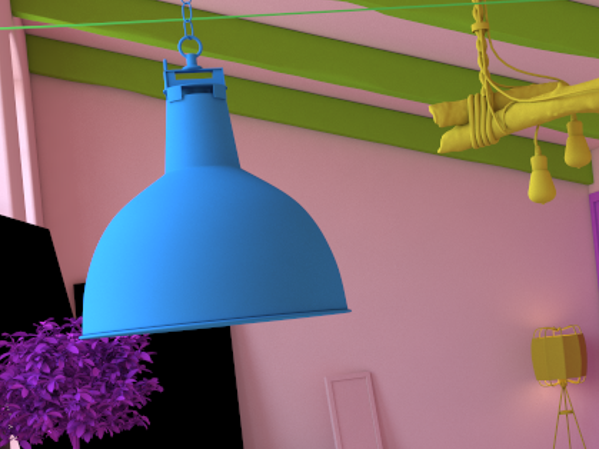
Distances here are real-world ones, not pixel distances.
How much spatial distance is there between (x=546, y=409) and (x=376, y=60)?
11.8 feet

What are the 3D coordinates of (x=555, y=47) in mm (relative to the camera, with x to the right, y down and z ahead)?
(1409, -975, 6920)

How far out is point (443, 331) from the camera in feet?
34.2

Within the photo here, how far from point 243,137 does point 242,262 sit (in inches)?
318

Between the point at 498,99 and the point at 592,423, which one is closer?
the point at 498,99

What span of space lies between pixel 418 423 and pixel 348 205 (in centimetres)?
188

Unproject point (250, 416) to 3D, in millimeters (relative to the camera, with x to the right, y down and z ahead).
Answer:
(-380, 1529, 10128)

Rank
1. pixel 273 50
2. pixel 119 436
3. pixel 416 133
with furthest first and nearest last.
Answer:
pixel 416 133, pixel 119 436, pixel 273 50

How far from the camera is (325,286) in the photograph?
94.5 inches

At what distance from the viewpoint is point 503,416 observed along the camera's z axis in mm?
10421

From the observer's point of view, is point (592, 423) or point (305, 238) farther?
point (592, 423)

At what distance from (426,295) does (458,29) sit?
388 cm

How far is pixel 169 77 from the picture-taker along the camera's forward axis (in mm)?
2548

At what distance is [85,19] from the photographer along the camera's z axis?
837 cm

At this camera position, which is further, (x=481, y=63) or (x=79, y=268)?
(x=79, y=268)

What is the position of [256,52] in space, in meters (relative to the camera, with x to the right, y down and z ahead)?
(-0.27, -1.13, 8.51)

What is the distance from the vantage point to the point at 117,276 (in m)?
2.35

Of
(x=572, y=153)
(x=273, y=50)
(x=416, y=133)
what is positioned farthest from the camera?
(x=416, y=133)

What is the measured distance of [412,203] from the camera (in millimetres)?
10480

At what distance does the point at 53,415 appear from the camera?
10.2 feet

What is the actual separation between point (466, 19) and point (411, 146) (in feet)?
11.8

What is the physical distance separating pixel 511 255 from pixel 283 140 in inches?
83.5

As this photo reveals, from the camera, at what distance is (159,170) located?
10215 millimetres
